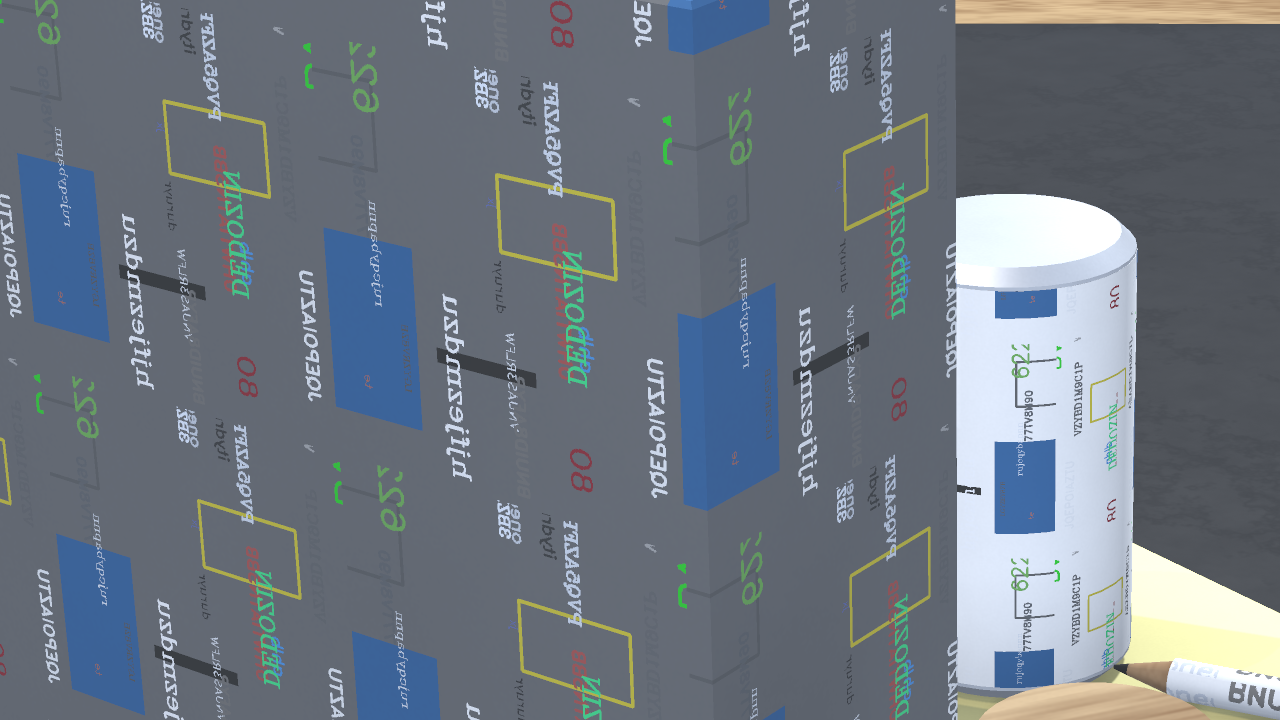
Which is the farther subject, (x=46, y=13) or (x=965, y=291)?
(x=965, y=291)

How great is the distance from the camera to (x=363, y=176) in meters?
0.47

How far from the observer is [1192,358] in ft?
10.56

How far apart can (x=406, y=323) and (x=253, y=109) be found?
0.04 meters

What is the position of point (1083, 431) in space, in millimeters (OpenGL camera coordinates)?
(115, -19, -931)

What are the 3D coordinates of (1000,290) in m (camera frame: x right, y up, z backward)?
(0.091, 0.018, -0.913)

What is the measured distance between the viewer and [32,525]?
0.54 m

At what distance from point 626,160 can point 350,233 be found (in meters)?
0.05

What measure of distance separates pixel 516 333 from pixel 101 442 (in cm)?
8.7

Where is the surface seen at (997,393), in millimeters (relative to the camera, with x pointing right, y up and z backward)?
(92, -9, -923)

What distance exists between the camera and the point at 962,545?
94.2 centimetres

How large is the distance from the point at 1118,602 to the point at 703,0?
55.5 centimetres

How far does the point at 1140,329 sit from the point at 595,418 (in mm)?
2869

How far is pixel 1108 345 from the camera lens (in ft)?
3.04

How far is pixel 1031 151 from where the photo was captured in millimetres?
3782

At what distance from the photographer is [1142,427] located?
3.07m

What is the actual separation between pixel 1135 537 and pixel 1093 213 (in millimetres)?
1940

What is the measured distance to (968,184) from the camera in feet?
12.10

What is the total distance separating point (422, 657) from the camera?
19.40 inches

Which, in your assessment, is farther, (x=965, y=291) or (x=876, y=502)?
(x=965, y=291)

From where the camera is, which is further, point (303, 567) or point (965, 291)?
point (965, 291)
